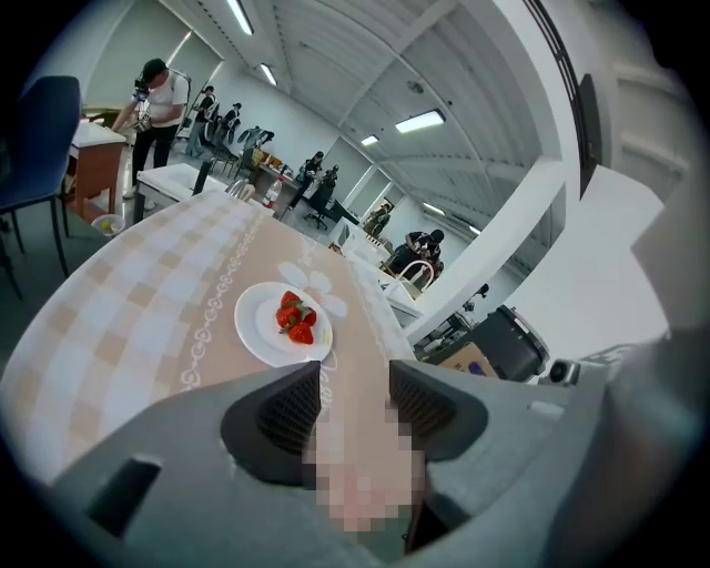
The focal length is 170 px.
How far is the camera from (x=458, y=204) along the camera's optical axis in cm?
384.6

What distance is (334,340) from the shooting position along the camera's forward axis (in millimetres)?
285

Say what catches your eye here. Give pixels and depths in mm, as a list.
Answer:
- plate [285, 324]: 221 mm

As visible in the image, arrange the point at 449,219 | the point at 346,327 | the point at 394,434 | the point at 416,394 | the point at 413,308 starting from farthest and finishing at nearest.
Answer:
the point at 449,219 → the point at 413,308 → the point at 346,327 → the point at 394,434 → the point at 416,394

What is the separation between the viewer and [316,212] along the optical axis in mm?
4228

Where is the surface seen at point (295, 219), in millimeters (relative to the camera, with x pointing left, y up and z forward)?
(1301, 1335, 3411)

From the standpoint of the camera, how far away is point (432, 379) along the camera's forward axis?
7.4 centimetres

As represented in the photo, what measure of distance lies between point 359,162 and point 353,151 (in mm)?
379

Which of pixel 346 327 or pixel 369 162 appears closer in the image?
pixel 346 327

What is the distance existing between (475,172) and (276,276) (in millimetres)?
3549

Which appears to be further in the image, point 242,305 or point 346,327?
point 346,327

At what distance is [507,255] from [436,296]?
68.9 cm

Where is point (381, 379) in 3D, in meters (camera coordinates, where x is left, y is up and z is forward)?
(-0.047, -0.182, 0.277)

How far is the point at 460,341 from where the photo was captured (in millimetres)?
1159

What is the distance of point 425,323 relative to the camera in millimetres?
1338

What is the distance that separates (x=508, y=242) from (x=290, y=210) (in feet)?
13.097

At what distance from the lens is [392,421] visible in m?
0.217

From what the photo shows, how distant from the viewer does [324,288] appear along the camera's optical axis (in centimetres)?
38.1
